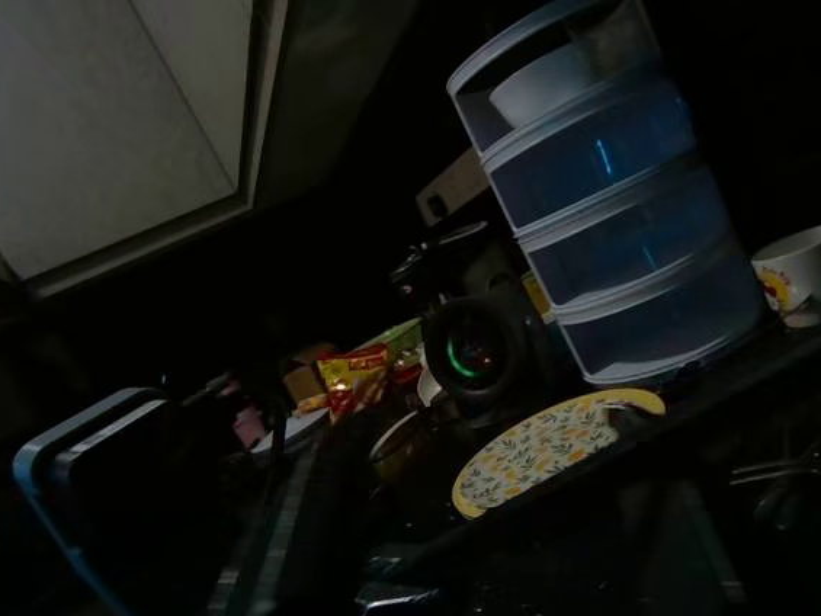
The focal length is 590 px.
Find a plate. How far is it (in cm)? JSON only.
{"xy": [568, 432], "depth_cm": 55.7}
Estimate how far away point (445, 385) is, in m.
0.74
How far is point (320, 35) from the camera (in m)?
0.69
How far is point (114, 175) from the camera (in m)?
1.06
